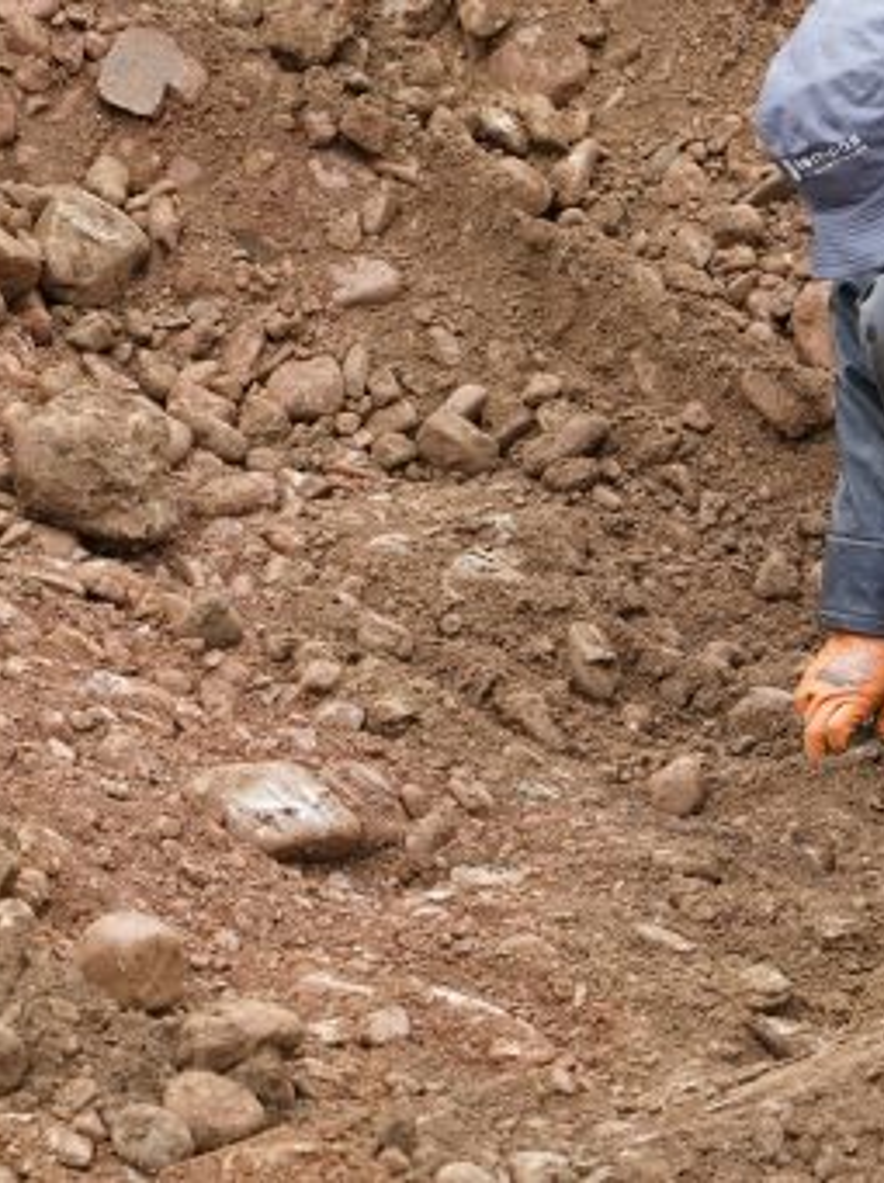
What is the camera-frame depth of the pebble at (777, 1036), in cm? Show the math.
Edge pixels: (747, 1025), (815, 1042)
Real size across the view ≈ 7.6 cm
Size in pixels = √((815 − 747)² + (1042 − 1025)²) = 70 px
Focal length ≈ 3480 px
Depth = focal length × real size ÷ size in pixels = 3480 × 7.6 ÷ 70 = 377.8 cm
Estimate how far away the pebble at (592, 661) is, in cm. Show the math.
Edge pixels: (583, 620), (599, 701)
Real size across the view ≈ 11.0 cm
Size in pixels = √((599 − 583)² + (701 − 620)²) = 83 px
Depth = focal length × real size ÷ size in pixels = 3480 × 11.0 ÷ 83 = 461.2 cm
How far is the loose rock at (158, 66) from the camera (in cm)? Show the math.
Edge pixels: (95, 76), (208, 76)
Real size across the view ≈ 17.6 cm
Size in pixels = 208 − 95 = 113 px
Depth = focal length × real size ÷ size in pixels = 3480 × 17.6 ÷ 113 = 542.0 cm
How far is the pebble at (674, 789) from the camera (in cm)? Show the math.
Edge pixels: (678, 755), (678, 816)
Real size across the view ≈ 7.7 cm
Size in pixels = 816 − 755 = 61 px
Depth = focal length × real size ÷ size in pixels = 3480 × 7.7 ÷ 61 = 439.3 cm
